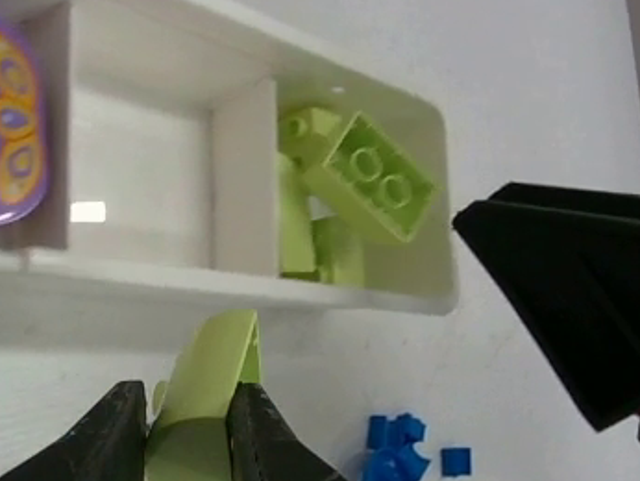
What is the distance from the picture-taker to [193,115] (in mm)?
300

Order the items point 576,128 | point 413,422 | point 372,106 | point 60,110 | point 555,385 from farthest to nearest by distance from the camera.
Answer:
point 576,128 > point 555,385 > point 413,422 > point 372,106 > point 60,110

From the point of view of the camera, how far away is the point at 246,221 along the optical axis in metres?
0.284

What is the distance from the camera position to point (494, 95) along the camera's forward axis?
0.507m

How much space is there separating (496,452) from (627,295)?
0.246m

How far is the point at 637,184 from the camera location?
0.678 meters

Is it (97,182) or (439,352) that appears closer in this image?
(97,182)

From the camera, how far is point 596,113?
2.074ft

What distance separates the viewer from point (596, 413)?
0.221m

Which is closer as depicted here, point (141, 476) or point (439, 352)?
point (141, 476)

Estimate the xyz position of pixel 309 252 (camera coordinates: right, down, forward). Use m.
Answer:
(-0.005, 0.005, 0.288)

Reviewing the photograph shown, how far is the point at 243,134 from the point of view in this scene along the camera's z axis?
291 mm

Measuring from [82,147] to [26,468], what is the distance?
0.187 m

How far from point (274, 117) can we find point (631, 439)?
46.0 cm

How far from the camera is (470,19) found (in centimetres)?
49.8

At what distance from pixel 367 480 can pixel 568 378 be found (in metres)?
0.140

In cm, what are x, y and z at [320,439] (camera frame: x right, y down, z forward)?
(0.0, 9.2, 33.2)

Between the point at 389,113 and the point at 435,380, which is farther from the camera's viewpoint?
the point at 435,380

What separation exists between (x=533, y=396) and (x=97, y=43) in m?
0.364

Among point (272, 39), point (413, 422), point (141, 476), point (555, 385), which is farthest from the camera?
point (555, 385)

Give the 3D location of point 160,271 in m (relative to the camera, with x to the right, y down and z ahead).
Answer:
(-0.046, 0.009, 0.205)

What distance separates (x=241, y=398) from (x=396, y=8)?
0.350 m

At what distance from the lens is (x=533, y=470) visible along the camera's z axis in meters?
0.472
